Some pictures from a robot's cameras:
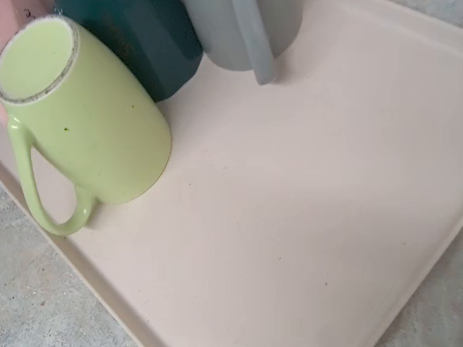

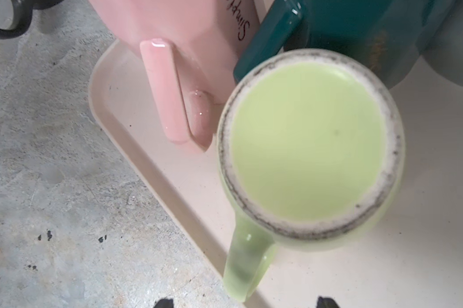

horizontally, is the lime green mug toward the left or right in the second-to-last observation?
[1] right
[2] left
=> 2
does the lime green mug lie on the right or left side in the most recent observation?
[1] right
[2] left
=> 1
